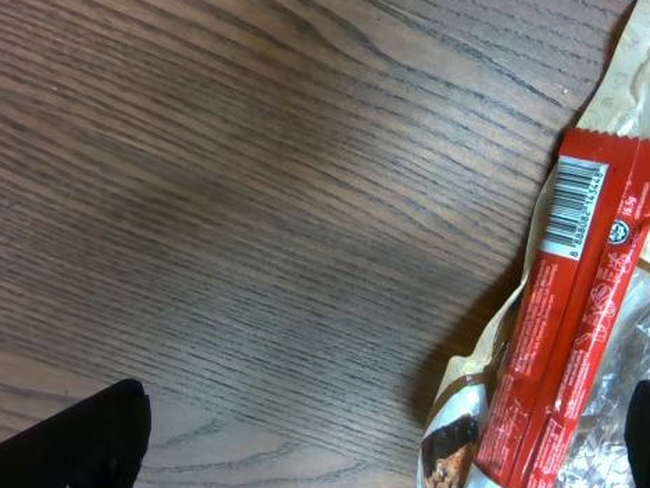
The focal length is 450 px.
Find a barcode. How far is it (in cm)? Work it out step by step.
Position in the image: (579, 174)
Edge pixels: (562, 257), (584, 160)
Apparent span = sqrt((584 - 562)**2 + (257 - 160)**2) = 99 px
Actual span ~ 3.3 cm
Depth = focal length * actual span / apparent span = 450 * 3.3 / 99 = 15.0 cm
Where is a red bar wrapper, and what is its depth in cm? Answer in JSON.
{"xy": [613, 170], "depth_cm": 14.4}
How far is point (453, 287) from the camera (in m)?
0.17
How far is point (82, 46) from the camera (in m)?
0.14
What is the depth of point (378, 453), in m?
0.19
